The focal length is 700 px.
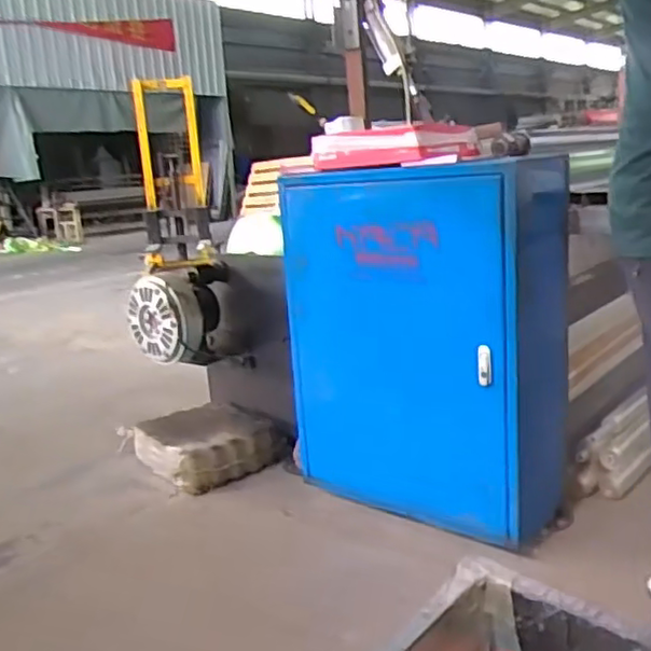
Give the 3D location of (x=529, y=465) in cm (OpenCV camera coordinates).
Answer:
(45.3, 30.9, 154.5)

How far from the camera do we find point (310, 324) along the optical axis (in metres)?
1.80

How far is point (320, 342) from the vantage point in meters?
1.82

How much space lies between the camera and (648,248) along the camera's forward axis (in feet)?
3.14

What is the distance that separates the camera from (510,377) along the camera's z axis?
1.48 m

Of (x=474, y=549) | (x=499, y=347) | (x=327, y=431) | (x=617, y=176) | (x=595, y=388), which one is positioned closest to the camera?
(x=617, y=176)

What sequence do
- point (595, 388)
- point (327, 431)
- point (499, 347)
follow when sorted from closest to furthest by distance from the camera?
point (499, 347)
point (327, 431)
point (595, 388)

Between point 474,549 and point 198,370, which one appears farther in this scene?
point 198,370

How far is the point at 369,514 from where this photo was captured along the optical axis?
1917 millimetres

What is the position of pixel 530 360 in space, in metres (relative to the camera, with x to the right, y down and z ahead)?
(0.456, 0.078, 1.547)

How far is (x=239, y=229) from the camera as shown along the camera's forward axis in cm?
268.9

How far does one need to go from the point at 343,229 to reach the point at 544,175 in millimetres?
487

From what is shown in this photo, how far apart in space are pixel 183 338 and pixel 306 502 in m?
0.68

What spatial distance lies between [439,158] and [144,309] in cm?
110.7

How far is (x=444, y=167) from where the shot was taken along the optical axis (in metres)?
1.49

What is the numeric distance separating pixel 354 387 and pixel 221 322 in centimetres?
64.8

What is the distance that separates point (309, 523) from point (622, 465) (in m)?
0.83

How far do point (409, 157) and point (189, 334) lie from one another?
1034 millimetres

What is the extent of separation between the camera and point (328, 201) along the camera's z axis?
1689 millimetres

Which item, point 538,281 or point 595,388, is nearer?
point 538,281

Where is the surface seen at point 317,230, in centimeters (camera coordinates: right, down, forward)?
(-2.0, -23.8, 174.1)

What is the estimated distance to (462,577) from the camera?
3.317 ft

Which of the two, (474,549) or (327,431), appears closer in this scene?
(474,549)
